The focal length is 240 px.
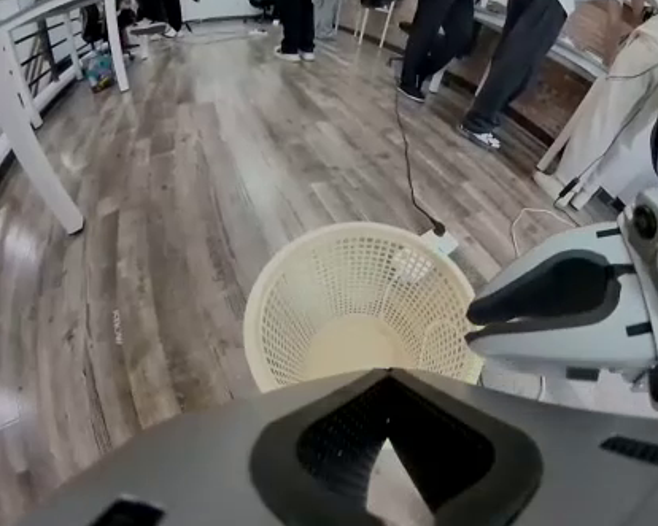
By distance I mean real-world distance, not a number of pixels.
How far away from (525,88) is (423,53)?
0.689 meters

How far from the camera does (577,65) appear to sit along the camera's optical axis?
847 millimetres

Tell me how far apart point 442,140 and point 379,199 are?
2.213 feet

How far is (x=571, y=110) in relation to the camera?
1.055 meters

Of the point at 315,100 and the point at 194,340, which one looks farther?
the point at 315,100

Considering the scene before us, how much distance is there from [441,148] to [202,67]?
1779mm

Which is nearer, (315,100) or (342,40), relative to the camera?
(315,100)

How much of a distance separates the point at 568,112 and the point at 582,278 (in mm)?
2318

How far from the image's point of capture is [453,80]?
190.0 cm

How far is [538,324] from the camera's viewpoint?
0.092 metres

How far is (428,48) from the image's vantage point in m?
1.105

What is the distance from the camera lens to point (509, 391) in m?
0.426

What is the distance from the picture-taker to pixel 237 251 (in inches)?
23.68

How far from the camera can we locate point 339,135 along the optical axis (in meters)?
0.951

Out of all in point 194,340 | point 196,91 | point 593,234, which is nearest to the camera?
point 593,234

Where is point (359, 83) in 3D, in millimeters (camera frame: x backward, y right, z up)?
(-1409, 161, 1247)

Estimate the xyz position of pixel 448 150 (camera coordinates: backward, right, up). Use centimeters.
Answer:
(-100.7, 57.5, 56.8)

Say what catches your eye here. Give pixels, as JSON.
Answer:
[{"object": "white table leg", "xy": [19, 131]}]
